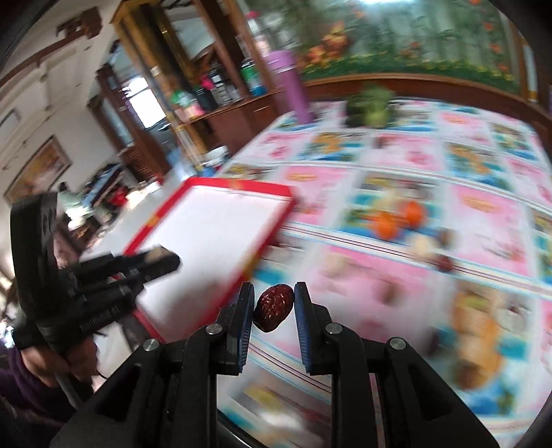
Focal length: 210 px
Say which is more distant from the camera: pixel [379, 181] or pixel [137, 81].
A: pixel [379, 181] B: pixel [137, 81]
B
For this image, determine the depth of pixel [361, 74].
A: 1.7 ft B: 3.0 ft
B
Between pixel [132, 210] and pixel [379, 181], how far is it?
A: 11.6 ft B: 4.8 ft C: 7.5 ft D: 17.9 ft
A
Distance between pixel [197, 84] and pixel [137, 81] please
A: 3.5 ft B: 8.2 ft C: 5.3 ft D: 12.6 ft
D
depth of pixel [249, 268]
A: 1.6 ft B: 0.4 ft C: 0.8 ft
C
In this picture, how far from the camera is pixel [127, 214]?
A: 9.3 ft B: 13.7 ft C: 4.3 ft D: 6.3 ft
A
